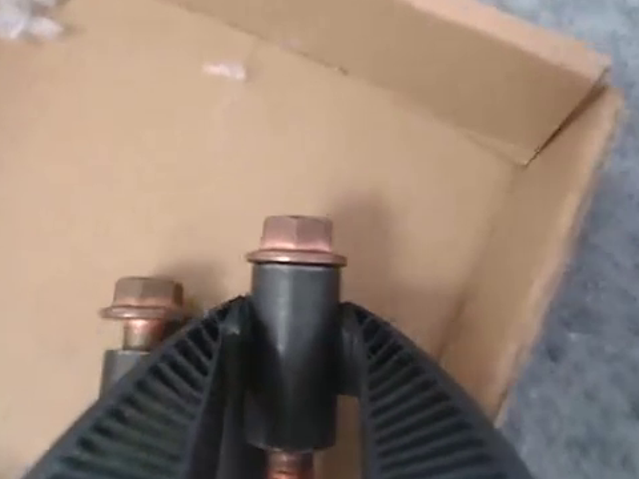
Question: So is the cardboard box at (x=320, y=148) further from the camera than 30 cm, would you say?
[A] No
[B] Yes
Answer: A

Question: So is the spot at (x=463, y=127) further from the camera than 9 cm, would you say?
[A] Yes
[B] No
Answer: A

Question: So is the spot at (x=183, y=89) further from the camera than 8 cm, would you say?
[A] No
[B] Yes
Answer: B

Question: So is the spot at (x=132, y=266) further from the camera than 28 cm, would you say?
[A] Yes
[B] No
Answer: B

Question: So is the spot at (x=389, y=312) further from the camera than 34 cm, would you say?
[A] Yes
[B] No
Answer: B

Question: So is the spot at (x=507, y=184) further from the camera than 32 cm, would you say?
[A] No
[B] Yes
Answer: A

